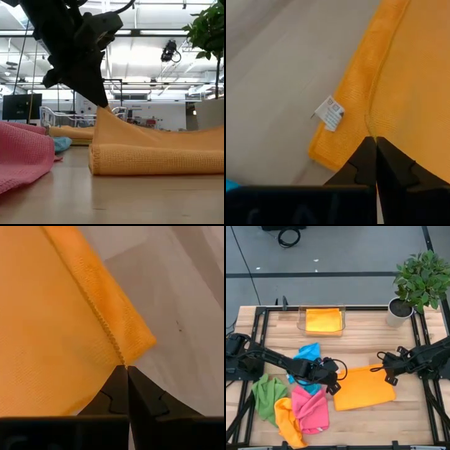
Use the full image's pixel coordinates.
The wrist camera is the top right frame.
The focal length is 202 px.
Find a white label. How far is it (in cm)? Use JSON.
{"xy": [329, 114], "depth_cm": 17.6}
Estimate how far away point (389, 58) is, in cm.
19.6
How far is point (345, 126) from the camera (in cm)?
17.6
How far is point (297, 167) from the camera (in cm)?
16.7
